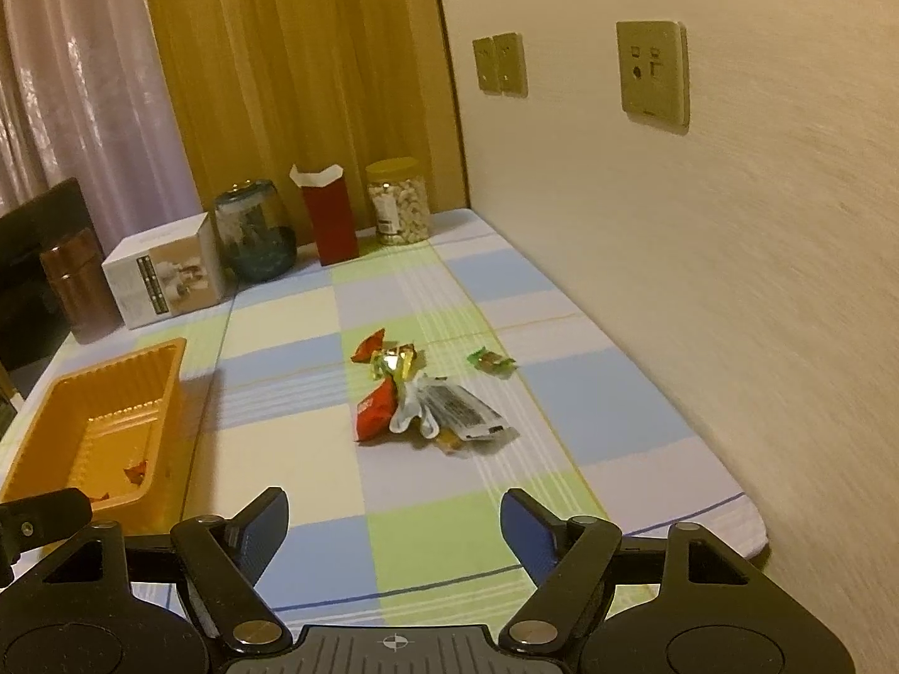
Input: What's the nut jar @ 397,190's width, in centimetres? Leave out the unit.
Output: 9.1
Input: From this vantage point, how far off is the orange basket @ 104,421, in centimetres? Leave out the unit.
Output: 54.1
